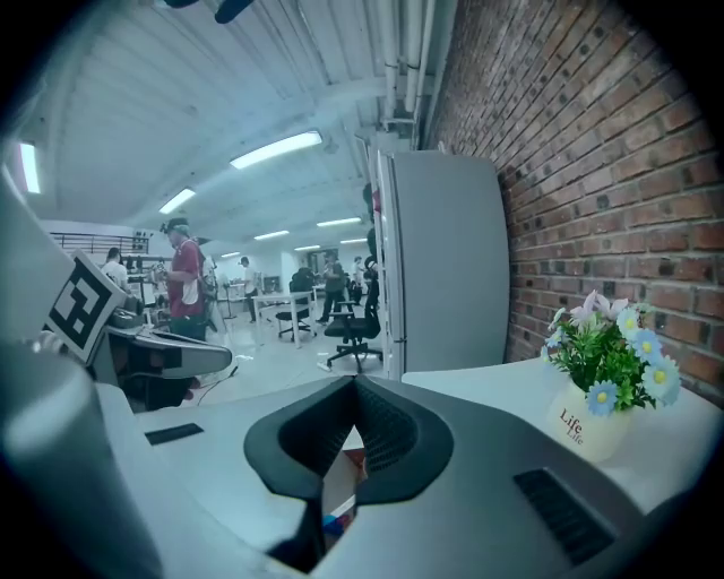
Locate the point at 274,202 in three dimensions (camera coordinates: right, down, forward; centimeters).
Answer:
(-183.9, -186.5, 318.1)

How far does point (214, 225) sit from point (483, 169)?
5257 millimetres

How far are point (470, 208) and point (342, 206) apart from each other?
3.607 meters

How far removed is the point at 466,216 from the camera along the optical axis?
617 mm

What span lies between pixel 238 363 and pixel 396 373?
2056 millimetres

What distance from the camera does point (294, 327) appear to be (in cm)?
221.8

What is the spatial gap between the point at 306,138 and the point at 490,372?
89.01 inches

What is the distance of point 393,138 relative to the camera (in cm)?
156.7

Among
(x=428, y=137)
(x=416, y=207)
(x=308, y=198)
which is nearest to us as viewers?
(x=416, y=207)

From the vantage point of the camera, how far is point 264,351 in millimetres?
2166

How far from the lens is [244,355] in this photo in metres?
1.990

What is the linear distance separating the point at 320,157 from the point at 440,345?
2872 mm

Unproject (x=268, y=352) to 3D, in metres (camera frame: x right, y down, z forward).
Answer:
(-1.281, 0.862, 2.136)

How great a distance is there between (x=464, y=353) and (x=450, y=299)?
0.258 metres

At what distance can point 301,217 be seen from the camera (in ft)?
12.308

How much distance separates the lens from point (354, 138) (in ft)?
6.088

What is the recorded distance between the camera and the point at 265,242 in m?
3.705

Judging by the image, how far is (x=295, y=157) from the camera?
81.98 inches

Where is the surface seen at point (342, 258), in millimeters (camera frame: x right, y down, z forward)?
(-443, -765, 4013)

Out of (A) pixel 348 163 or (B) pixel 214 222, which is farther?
(B) pixel 214 222

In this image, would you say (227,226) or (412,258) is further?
(227,226)

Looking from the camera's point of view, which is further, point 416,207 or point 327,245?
point 327,245

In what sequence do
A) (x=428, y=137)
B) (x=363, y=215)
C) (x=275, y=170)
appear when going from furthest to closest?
(x=363, y=215)
(x=275, y=170)
(x=428, y=137)
